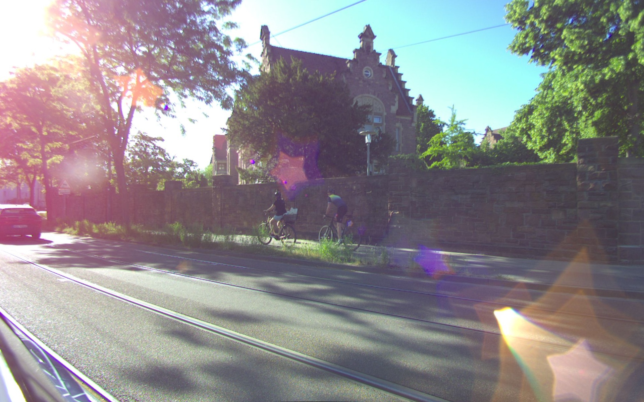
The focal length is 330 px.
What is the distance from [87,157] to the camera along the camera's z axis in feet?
120

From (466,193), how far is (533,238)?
191 cm

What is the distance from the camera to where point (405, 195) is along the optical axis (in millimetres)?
10274

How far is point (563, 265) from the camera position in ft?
23.9

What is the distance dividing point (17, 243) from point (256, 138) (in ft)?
38.6

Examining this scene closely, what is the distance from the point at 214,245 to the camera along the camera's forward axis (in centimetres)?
1123

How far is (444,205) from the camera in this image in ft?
31.7

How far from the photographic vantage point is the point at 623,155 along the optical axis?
7.26 metres

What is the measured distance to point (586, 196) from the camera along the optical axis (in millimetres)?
7594

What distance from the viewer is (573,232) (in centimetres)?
780

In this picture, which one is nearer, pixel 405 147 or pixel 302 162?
pixel 302 162

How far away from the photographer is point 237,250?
416 inches

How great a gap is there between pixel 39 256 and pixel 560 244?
1459cm

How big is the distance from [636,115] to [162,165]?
44.1 meters

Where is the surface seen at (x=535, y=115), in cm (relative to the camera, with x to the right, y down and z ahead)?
(959, -361, 1469)

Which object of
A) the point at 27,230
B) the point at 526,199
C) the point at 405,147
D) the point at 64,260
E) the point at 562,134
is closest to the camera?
the point at 526,199

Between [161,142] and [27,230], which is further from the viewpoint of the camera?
[161,142]

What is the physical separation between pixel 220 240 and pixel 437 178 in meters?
7.24

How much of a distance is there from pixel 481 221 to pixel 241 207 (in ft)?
33.1

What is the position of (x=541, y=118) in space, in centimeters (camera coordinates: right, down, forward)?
(984, -348, 1468)

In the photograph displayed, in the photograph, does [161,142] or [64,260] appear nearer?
[64,260]

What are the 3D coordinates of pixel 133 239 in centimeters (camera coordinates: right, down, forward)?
(-793, 168, 1446)

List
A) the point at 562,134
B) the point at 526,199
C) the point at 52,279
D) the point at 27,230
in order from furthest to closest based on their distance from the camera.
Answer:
the point at 562,134, the point at 27,230, the point at 526,199, the point at 52,279
